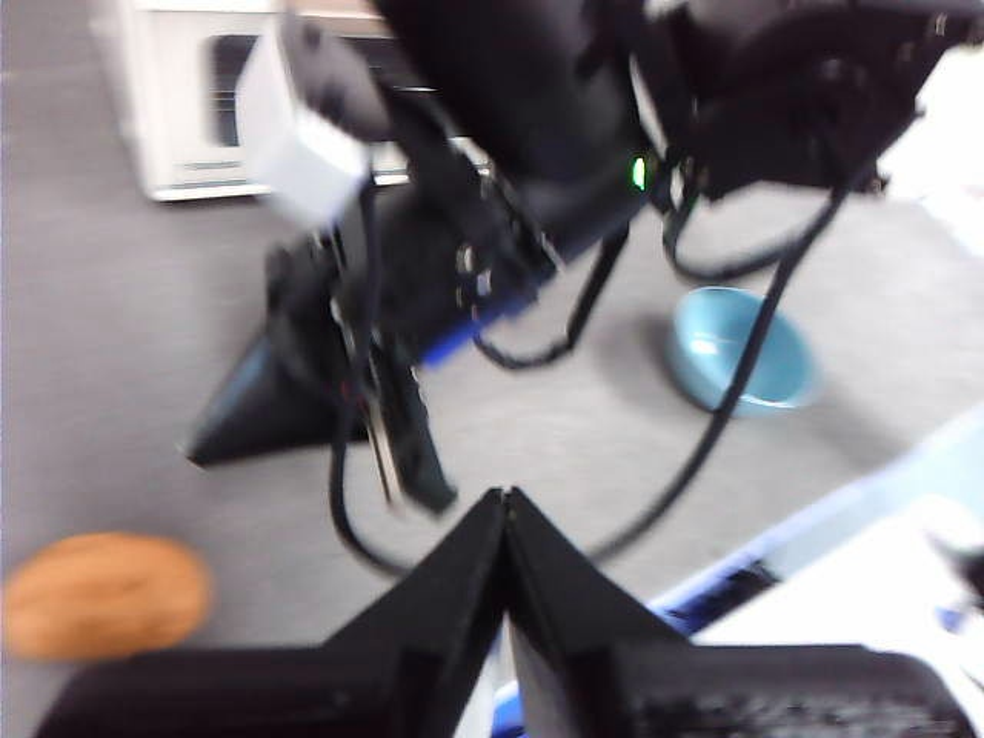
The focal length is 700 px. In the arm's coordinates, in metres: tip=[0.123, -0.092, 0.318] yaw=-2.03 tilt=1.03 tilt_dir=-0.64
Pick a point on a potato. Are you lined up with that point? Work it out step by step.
Potato: pixel (102, 591)
Spot straight below the gripper: below the picture
Gap right in the picture ≈ -0.130 m
Gap up in the picture ≈ 0.074 m
Picture right, in the arm's axes = (cos(yaw), sin(yaw)) = (cos(-2.03), sin(-2.03)) = (-0.443, -0.896)
Picture up, in the arm's axes = (-sin(yaw), cos(yaw)) = (0.896, -0.443)
Move = gap right × picture right + gap up × picture up = -0.130 × (-0.443, -0.896) + 0.074 × (0.896, -0.443) = (0.124, 0.084) m
Target = tip + move = (0.123, -0.092) + (0.124, 0.084) = (0.247, -0.008) m
Length of the move = √(0.124² + 0.084²) = 0.150 m
Lined up (within 0.02 m)? 0.150 ≥ 0.02, so no
